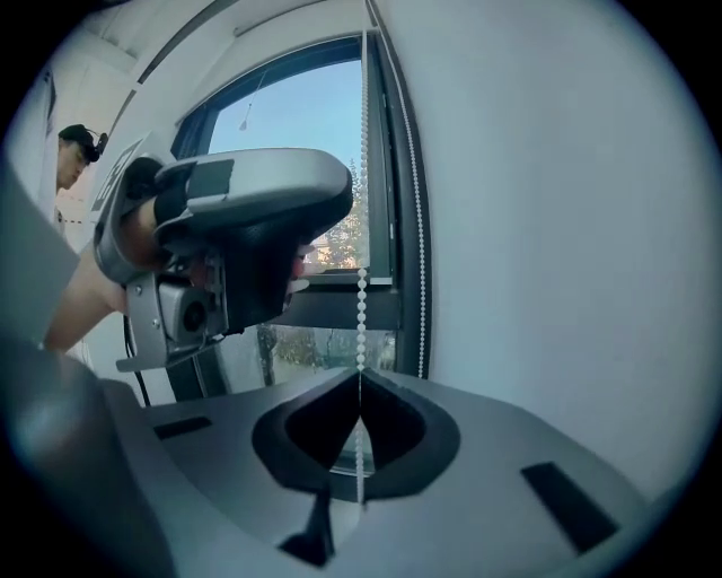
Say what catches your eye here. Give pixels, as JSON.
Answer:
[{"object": "bead chain", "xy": [362, 304]}]

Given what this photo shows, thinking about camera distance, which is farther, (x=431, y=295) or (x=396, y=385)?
(x=431, y=295)

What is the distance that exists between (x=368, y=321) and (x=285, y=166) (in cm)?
23.0

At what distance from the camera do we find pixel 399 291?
0.842 ft

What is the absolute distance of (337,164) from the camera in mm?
95

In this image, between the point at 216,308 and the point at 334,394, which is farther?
the point at 216,308

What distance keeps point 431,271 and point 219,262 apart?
217 millimetres

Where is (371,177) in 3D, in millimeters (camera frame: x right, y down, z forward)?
(16, -172, 241)

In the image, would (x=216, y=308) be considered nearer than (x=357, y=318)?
Yes

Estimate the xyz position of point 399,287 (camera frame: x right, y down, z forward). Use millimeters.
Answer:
(58, 1, 255)

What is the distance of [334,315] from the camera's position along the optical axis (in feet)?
0.904

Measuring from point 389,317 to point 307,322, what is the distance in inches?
5.52

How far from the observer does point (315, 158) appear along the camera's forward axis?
0.288 feet

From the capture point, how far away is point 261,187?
0.258 ft

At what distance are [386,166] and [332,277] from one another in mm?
196

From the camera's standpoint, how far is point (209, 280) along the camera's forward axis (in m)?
0.105

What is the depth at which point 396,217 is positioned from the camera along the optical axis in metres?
0.247

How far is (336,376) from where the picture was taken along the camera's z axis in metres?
0.071
